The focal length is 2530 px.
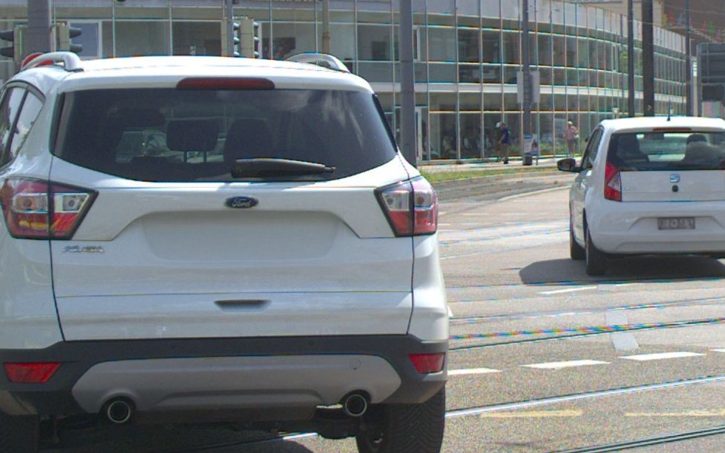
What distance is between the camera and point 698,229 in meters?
22.7

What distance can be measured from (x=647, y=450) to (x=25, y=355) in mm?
3219

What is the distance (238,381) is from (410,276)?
720mm

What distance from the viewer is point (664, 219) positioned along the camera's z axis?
22.7 m

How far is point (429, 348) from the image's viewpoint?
8919 millimetres

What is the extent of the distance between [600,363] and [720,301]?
5371 millimetres

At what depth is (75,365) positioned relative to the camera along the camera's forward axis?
8.75m

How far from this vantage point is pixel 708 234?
22.6 meters

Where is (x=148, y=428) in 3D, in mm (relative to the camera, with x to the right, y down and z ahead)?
(-734, 686, 8724)

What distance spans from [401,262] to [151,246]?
0.89m

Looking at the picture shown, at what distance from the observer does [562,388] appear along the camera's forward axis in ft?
44.3

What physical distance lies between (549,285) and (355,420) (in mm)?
13701

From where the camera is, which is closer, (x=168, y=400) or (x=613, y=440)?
(x=168, y=400)

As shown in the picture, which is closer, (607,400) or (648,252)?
(607,400)

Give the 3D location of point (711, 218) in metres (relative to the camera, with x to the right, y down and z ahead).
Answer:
(3.13, -0.07, 22.67)

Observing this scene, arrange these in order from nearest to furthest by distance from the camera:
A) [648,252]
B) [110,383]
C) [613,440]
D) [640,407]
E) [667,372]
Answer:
[110,383]
[613,440]
[640,407]
[667,372]
[648,252]

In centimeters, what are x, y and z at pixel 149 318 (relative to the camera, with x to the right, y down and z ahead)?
(-73, 31, 868)

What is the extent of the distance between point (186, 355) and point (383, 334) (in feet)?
2.30

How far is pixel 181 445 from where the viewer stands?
365 inches

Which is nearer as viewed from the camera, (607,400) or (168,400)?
(168,400)

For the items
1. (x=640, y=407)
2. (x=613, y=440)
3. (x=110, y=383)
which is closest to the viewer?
(x=110, y=383)

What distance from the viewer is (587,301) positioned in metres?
20.1

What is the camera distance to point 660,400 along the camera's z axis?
511 inches
